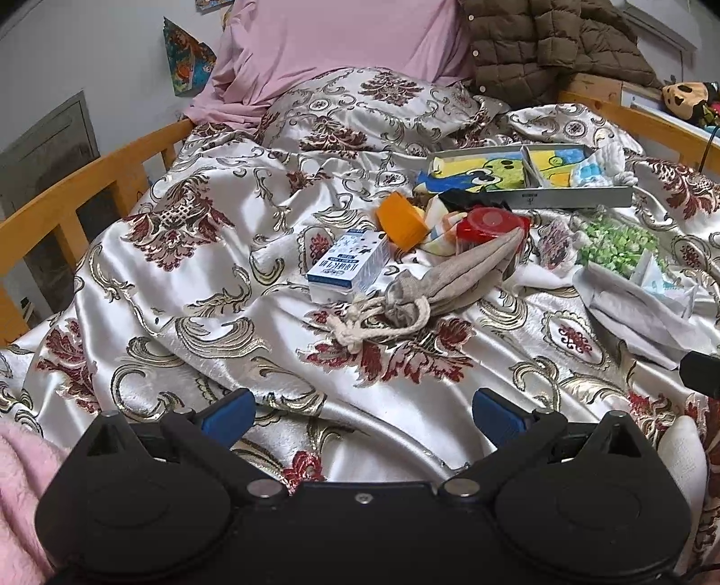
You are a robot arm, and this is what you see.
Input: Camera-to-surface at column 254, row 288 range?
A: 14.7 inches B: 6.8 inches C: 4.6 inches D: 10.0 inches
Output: A
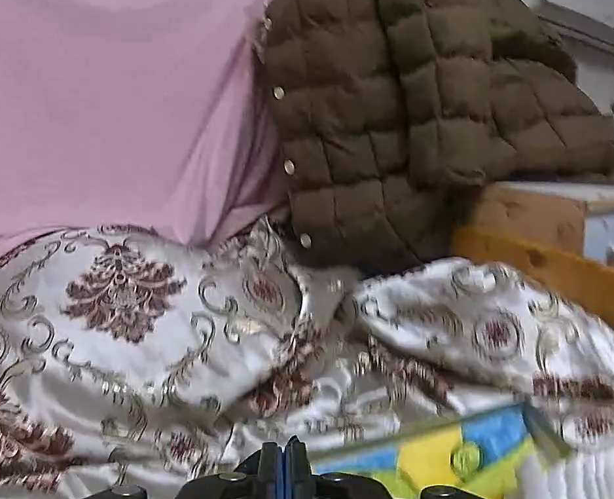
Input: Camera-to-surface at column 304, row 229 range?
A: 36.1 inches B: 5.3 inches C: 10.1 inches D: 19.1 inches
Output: A
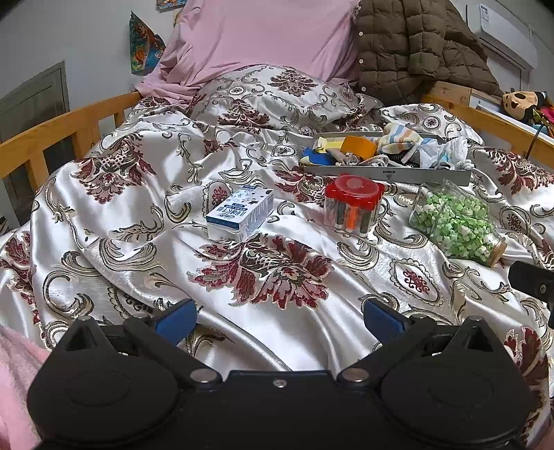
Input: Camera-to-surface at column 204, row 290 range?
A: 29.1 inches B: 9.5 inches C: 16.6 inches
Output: B
